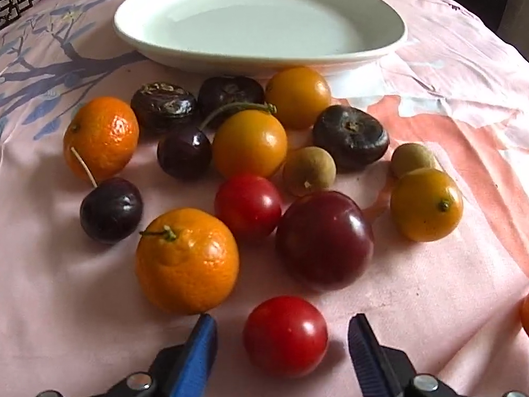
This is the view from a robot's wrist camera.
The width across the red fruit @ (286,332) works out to 0.028 m.
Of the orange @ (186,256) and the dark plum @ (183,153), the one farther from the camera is the dark plum.
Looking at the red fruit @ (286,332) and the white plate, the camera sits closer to the red fruit.
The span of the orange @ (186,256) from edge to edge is 0.038 m.
